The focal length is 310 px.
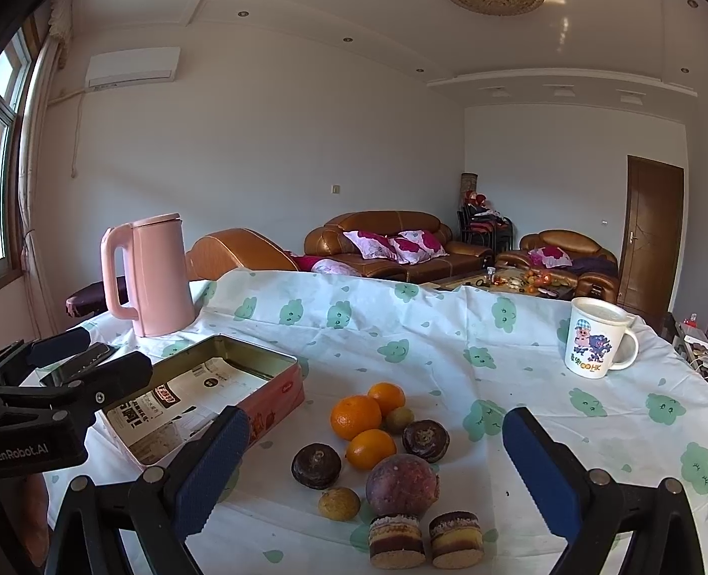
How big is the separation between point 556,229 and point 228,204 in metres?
3.993

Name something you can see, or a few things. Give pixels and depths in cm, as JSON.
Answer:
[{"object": "large purple fruit", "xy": [402, 485], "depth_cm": 16.6}, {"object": "white cartoon mug", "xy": [595, 345], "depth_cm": 31.8}]

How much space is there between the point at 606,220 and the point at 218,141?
4.541m

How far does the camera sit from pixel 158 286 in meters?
0.484

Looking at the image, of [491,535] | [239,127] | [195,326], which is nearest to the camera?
[491,535]

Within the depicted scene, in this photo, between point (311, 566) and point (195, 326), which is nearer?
point (311, 566)

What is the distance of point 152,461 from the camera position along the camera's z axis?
209mm

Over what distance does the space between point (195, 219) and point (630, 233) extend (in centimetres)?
492.0

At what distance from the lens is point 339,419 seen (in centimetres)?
25.6

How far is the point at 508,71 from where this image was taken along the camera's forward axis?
111.18 inches

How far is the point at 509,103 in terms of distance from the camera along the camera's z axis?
369.6cm

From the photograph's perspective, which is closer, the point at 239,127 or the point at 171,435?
the point at 171,435

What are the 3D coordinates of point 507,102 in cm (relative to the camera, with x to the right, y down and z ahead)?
(225.2, -293.9, 367.9)

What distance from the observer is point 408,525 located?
0.144 m

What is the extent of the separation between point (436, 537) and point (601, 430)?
24.0 cm

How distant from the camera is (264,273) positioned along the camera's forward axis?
2.076 ft

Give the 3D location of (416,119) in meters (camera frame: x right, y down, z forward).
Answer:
(0.799, -2.320, 3.693)

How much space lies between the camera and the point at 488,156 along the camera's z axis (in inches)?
166.36
